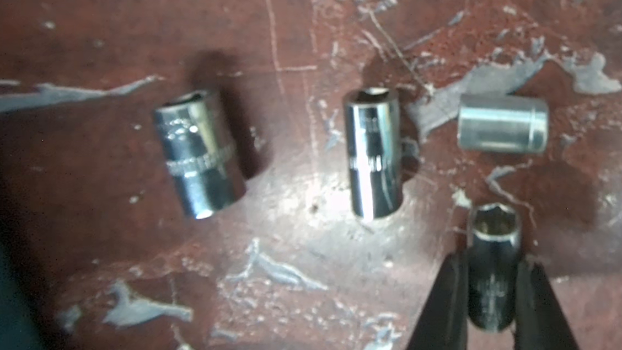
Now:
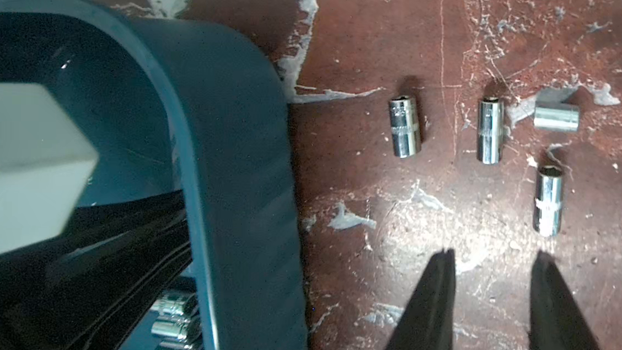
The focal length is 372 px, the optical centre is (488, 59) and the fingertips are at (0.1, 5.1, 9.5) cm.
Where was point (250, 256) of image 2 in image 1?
out of view
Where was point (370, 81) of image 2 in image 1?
[129, 65]
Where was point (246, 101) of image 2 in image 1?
out of view
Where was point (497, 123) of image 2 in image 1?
[389, 138]
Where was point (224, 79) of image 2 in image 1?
out of view
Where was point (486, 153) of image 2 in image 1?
[366, 202]
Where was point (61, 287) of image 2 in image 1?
out of view
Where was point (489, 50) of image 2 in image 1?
out of view
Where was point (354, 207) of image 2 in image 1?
[147, 290]
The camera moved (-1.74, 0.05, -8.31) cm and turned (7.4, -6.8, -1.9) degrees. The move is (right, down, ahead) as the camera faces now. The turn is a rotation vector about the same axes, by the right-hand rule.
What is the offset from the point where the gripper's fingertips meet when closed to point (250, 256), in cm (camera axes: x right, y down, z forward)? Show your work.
In image 1: out of view, so can't triangulate
Depth ~ 14.5 cm
Right of the camera ~ -9.3 cm
Down from the camera ~ 7.2 cm
From the fingertips = (right, down, depth) - fingertips = (-9.3, 7.2, 14.5) - (0.1, 5.1, 9.5) = (-9.4, 2.1, 5.0) cm
Between the fingers? no
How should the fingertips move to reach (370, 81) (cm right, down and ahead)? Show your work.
In image 1: (129, 65)
Lens distortion: small
With the camera's turn undone = (129, 65) rotated by (-7.4, 6.8, 1.9) degrees = (203, 100)
Shift in x = 203 - 370 = -167 px
Pixels from centre = 203 - 488 = -285 px
Depth = (focal length * move right - pixels from centre * move ahead) / shift = (372 * (-1.74) - (-285) * (-8.31)) / (-167) = (-647.28 - 2368.35) / (-167) = -3015.63 / (-167) = 18.1 cm
Right of the camera = (x - centre x) * depth / focal length = (370 - 488) * 18.1 / 372 = -5.7 cm
Down from the camera = (y - centre y) * depth / focal length = (81 - 59) * 18.1 / 372 = 1.1 cm
From the fingertips = (right, down, depth) - fingertips = (-5.7, 1.1, 18.1) - (0.1, 5.1, 9.5) = (-5.8, -4.0, 8.6) cm
Between the fingers? no
